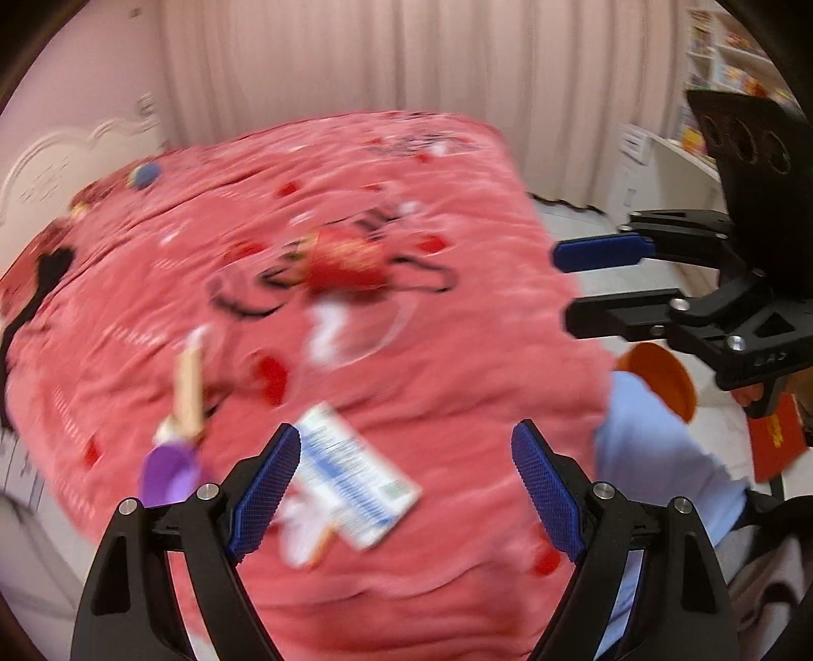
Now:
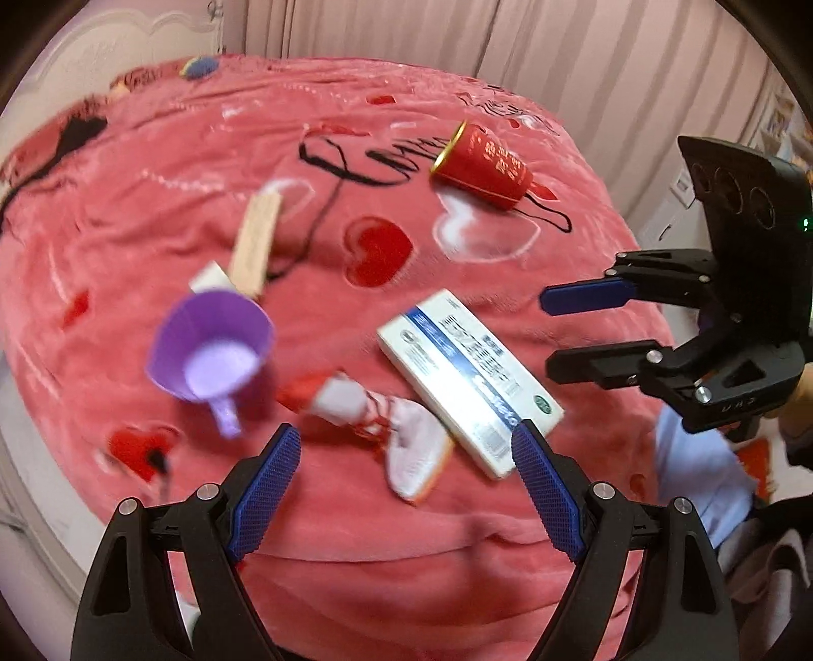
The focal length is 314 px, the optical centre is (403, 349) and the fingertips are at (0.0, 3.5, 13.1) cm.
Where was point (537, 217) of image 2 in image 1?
[411, 288]
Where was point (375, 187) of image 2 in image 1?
[263, 318]
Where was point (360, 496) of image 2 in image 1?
[269, 569]
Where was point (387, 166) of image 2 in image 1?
[276, 286]
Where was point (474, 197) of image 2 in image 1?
[344, 294]
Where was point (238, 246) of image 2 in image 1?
[178, 398]
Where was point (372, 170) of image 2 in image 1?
[261, 298]
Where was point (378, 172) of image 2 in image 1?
[266, 299]
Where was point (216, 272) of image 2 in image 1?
[166, 425]
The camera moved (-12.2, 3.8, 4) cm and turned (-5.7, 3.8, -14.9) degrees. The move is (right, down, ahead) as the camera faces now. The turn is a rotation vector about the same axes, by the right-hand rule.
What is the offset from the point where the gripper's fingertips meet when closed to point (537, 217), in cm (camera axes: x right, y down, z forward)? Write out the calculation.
Same point in image 1: (411, 288)
Lens distortion: too large to triangulate
Depth by eye: about 26.8 cm
Right of the camera: about 13.1 cm
Down from the camera: about -12.9 cm
Offset = (right, down, depth) - fingertips = (13.1, -12.9, 26.8) - (0.0, 3.5, 13.1) = (13.1, -16.4, 13.7) cm
Between the fingers? no
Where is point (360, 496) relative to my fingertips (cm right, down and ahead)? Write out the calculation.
Same point in image 1: (269, 569)
Lens distortion: too large to triangulate
Depth by eye: about 13.9 cm
Right of the camera: about -2.1 cm
Down from the camera: about 7.1 cm
Offset = (right, down, depth) - fingertips = (-2.1, 7.1, 13.9) - (0.0, 3.5, 13.1) = (-2.1, 3.6, 0.8) cm
Between the fingers? no
